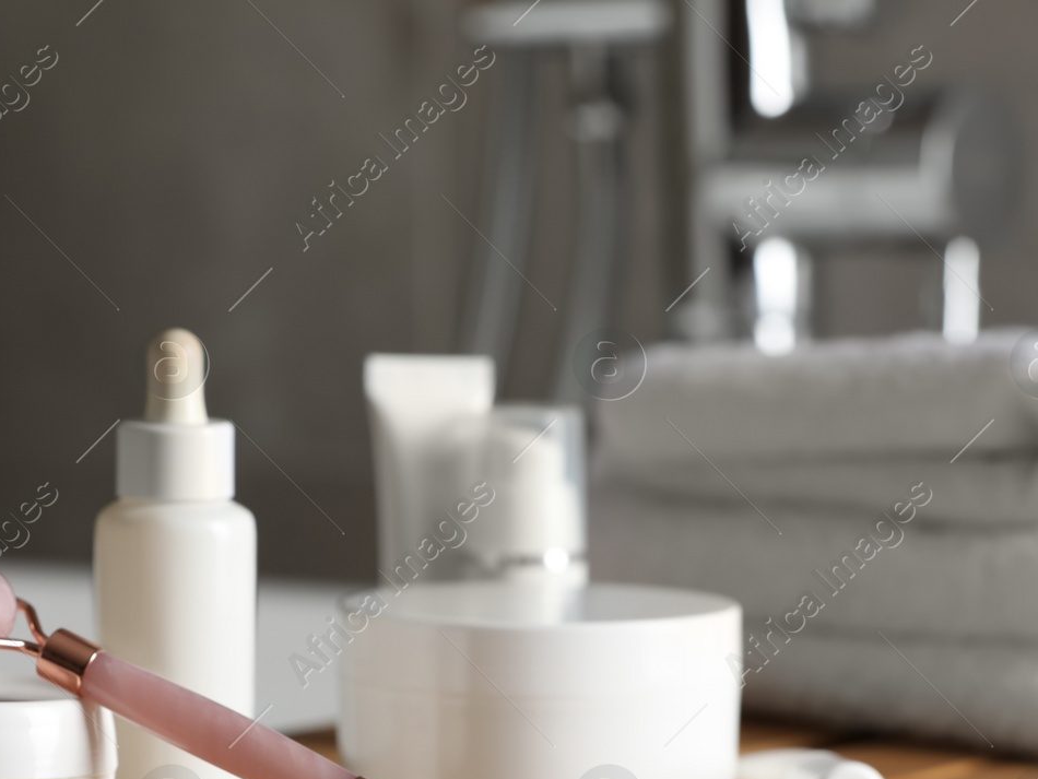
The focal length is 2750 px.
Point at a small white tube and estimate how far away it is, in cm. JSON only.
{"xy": [422, 445], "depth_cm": 71.8}
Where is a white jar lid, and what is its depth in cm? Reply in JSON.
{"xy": [535, 637], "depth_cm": 61.4}
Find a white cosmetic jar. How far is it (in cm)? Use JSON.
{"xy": [545, 708], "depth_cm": 61.4}
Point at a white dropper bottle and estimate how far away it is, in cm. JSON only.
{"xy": [178, 606], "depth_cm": 59.6}
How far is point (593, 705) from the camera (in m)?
0.616
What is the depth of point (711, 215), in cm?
98.1
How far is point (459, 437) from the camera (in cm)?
71.6
